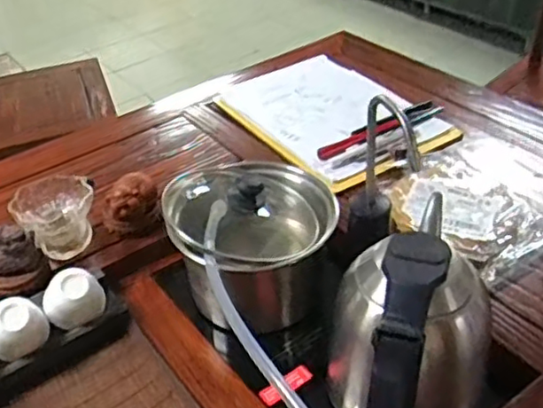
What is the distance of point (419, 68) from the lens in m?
1.104

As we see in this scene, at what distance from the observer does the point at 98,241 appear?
79.0 cm

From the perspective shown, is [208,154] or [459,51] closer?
[208,154]

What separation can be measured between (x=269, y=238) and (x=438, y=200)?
8.27 inches

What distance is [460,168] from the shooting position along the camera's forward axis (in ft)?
2.687

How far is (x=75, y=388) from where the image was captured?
63.8 centimetres

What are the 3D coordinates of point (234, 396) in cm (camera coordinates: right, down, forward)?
(-3.6, 18.5, 61.8)

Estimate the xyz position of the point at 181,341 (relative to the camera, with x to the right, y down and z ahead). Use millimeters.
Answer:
(-95, 145, 671)

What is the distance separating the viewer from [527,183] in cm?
82.4

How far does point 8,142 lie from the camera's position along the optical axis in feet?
5.543

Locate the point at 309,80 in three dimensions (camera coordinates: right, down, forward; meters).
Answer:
(0.062, -0.201, 1.044)

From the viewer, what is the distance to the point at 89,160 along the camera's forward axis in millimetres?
893

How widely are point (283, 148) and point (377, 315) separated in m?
0.429

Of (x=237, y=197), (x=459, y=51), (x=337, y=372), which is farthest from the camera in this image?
(x=459, y=51)

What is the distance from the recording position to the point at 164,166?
90.3 centimetres

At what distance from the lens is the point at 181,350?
0.661m

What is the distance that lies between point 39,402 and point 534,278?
0.528 m

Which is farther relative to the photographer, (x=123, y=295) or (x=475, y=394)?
(x=123, y=295)

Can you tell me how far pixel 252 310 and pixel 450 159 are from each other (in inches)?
13.00

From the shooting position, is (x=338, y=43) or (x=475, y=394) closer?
(x=475, y=394)

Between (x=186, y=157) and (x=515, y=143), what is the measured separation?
461 mm

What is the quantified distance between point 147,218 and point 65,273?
13.5 cm

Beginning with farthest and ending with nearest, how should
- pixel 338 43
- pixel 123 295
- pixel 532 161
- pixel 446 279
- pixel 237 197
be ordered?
pixel 338 43 > pixel 532 161 > pixel 123 295 > pixel 237 197 > pixel 446 279
